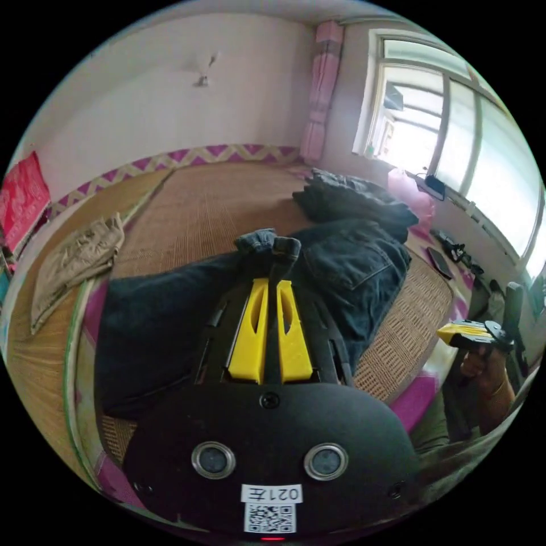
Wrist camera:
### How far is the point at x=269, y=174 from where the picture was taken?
Approx. 40.3 inches.

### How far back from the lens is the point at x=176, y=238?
Approx. 15.4 inches.

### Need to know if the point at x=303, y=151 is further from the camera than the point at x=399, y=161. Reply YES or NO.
YES.

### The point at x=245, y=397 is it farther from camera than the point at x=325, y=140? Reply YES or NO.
NO.

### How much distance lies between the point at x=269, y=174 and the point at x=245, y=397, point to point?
Approx. 49.7 inches.

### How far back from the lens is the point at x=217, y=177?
Approx. 35.1 inches.

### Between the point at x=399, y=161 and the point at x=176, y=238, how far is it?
Approx. 69.3 inches.

